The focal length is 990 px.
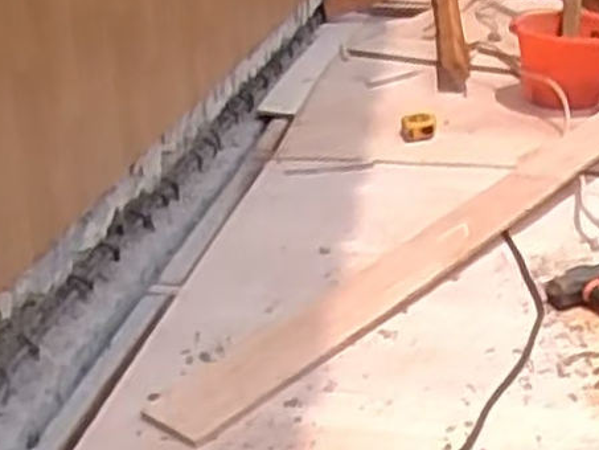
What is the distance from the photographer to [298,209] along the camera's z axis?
4.971 feet

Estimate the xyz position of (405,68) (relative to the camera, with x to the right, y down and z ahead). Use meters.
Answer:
(0.232, -0.345, 2.159)

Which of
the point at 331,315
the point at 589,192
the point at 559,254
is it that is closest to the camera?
the point at 331,315

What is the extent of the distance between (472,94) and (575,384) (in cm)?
100.0

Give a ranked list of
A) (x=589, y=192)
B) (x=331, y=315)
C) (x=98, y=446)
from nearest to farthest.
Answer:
(x=98, y=446)
(x=331, y=315)
(x=589, y=192)

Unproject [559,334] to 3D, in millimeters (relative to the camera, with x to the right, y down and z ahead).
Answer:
(319, 134, 1192)

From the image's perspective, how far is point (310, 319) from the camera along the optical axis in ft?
4.015

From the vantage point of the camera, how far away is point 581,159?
5.170ft

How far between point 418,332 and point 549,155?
0.543m

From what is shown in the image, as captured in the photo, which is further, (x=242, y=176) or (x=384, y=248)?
(x=242, y=176)

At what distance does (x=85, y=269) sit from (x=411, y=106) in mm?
852

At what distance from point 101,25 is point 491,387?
912 millimetres

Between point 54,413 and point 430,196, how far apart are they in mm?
674

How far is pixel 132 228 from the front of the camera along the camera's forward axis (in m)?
1.432

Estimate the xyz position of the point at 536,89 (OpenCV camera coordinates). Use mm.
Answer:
(479, -275, 1970)

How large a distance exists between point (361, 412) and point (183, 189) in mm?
688

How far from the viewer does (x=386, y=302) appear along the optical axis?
1244 mm

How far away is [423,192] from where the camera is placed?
1542mm

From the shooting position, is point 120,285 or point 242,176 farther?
point 242,176

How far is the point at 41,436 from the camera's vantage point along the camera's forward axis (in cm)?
108.3

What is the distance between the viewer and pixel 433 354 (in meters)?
1.167

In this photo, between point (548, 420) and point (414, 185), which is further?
point (414, 185)

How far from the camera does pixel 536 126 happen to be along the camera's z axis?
5.998ft
